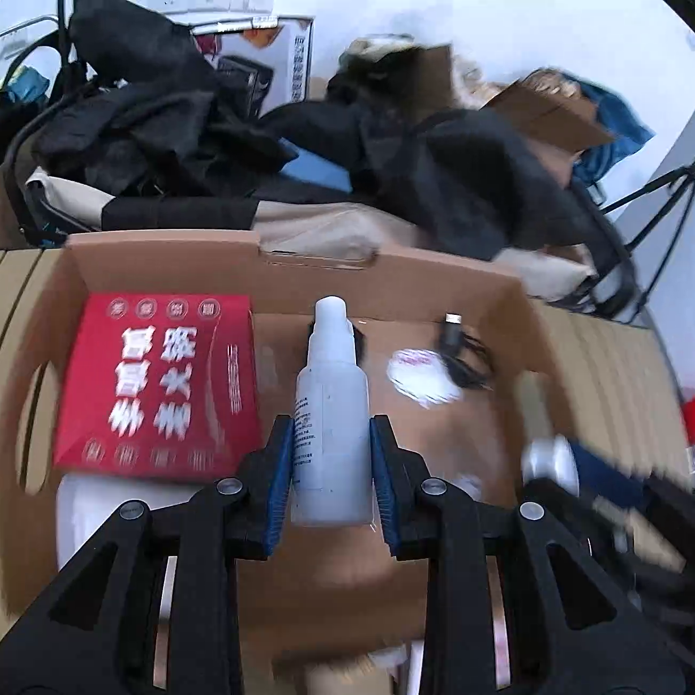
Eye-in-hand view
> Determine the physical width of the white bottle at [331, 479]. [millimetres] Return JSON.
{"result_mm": 26}
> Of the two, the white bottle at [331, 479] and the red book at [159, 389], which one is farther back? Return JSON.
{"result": "red book"}
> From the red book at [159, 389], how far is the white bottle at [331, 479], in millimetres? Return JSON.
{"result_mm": 98}
